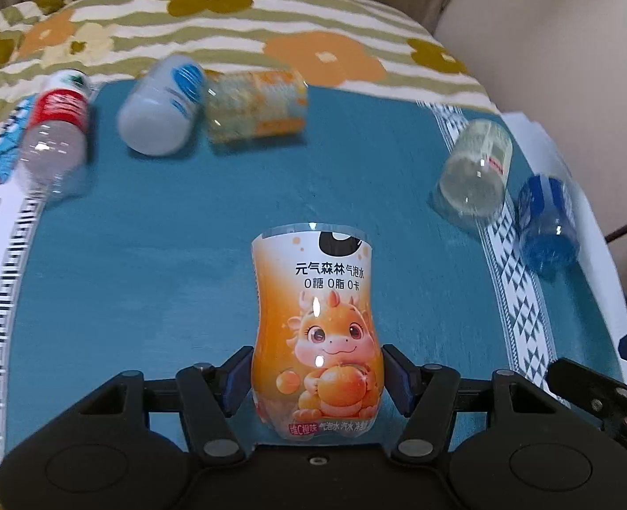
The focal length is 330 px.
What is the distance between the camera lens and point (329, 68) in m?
0.650

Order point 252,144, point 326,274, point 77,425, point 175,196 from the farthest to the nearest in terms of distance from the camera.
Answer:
point 252,144
point 175,196
point 326,274
point 77,425

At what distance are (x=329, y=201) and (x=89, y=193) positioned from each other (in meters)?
0.192

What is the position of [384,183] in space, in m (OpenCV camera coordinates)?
(0.060, -0.062, 0.274)

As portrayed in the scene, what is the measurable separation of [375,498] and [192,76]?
28.0 centimetres

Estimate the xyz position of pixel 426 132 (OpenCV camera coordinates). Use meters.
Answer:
(0.120, -0.133, 0.325)

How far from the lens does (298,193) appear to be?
24.9 centimetres

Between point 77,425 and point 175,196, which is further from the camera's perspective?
point 175,196

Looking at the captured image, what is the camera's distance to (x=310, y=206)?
247 mm

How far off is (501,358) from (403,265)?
4.35 inches

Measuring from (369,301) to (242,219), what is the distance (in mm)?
131

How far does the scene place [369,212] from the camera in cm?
25.6

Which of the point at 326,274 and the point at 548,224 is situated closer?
the point at 326,274

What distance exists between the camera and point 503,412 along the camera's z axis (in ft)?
0.216

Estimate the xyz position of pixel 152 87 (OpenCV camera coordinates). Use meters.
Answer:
(-0.117, -0.124, 0.198)

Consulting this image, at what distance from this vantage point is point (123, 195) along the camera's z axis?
21.9 centimetres

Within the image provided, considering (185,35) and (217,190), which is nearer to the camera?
(217,190)

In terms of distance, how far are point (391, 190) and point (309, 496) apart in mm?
255

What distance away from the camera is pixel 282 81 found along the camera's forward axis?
226mm

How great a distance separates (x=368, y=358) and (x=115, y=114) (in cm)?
30.5

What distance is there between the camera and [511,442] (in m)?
0.053

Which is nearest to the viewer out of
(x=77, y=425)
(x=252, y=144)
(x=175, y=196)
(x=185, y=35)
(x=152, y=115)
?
(x=77, y=425)

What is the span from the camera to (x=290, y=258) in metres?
0.123
